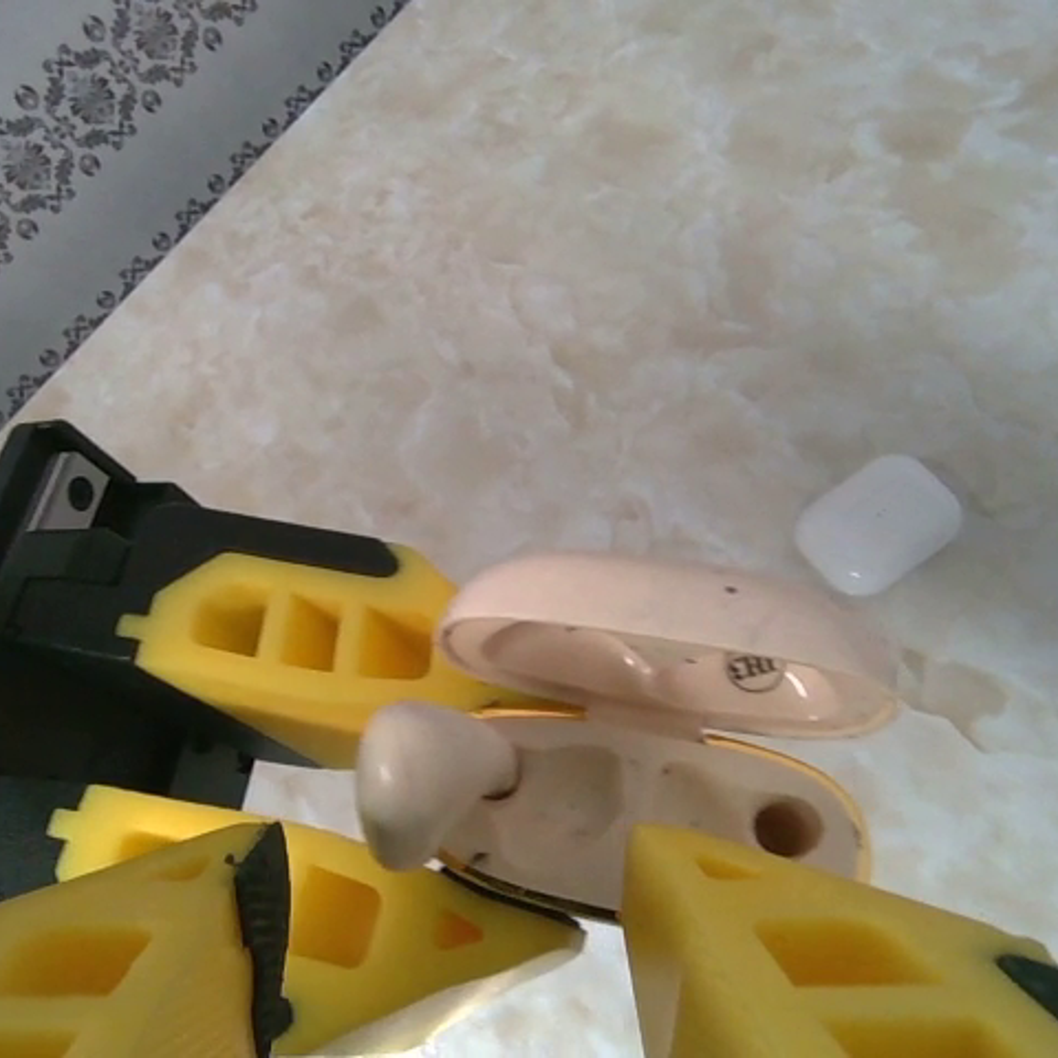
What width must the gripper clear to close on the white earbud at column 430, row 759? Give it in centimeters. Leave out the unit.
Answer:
1.7
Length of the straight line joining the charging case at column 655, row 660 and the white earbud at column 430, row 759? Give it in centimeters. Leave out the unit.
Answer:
2.9
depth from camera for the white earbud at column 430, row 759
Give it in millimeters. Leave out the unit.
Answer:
95
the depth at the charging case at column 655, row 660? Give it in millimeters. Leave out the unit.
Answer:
101
